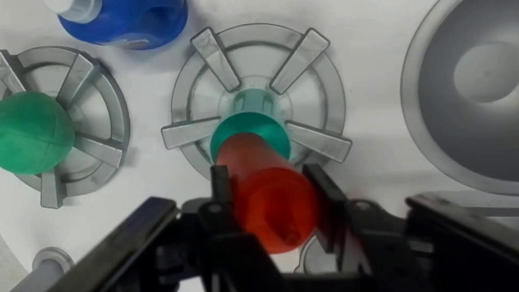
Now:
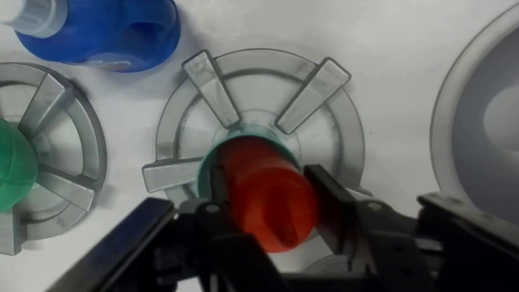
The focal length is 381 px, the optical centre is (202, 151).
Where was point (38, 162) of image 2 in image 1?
[74, 129]
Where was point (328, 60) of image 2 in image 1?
[311, 30]
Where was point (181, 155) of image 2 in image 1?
[193, 118]
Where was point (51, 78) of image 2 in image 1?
[81, 58]
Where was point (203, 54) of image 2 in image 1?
[208, 31]
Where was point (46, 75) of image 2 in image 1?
[78, 55]
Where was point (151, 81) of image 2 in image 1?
[165, 56]
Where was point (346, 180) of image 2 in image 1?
[330, 130]
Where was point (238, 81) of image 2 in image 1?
[238, 52]
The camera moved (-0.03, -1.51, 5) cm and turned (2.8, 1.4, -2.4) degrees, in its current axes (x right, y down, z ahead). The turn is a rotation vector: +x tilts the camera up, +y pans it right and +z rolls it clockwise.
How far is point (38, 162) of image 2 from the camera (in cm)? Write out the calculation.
In image 1: (74, 129)
Lens distortion: small
With the camera's turn undone = (74, 129) rotated by (-2.8, -1.4, 2.4) degrees = (64, 142)
Parallax in x = 64 - 38 = 26 px
Pixels from centre = 64 - 202 = -138 px
Depth = (focal length * move right - pixels from centre * move ahead) / parallax = (381 * (-0.03) - (-138) * 5) / 26 = (-11.43 - (-690)) / 26 = 678.57 / 26 = 26.1 cm
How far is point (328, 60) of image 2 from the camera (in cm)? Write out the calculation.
In image 1: (311, 30)
Lens distortion: small
With the camera's turn undone = (311, 30) rotated by (-2.8, -1.4, 2.4) degrees = (304, 55)
Parallax in x = 304 - 328 = -24 px
Pixels from centre = 304 - 202 = 102 px
Depth = (focal length * move right - pixels from centre * move ahead) / parallax = (381 * (-0.03) - 102 * 5) / (-24) = (-11.43 - 510) / (-24) = -521.43 / (-24) = 21.7 cm
